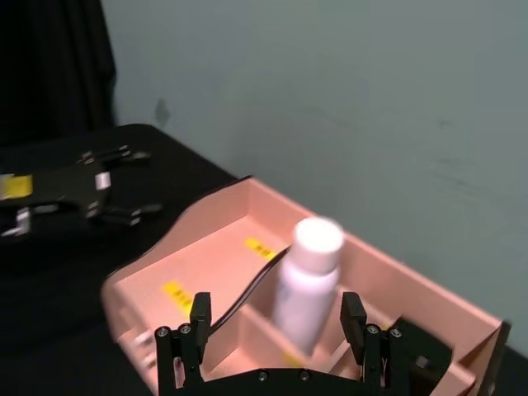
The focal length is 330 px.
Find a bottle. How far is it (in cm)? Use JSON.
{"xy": [309, 280], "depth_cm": 22.5}
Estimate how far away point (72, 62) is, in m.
0.840
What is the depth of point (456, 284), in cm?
41.8
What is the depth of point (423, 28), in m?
0.351
